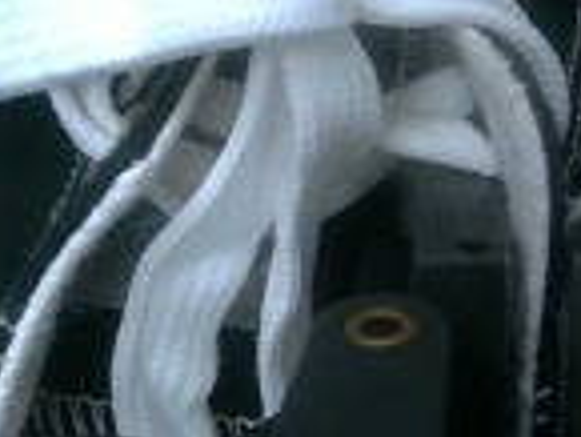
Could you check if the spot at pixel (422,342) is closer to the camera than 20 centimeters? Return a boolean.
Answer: true
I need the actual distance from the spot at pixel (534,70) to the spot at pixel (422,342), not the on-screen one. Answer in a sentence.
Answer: The Euclidean distance from the spot at pixel (534,70) to the spot at pixel (422,342) measures 3.3 centimeters.
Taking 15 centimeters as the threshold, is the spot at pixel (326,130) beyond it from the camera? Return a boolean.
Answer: false
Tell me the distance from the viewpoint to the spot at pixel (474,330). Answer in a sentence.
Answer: Looking through the camera, the spot at pixel (474,330) is about 8.0 centimeters away.
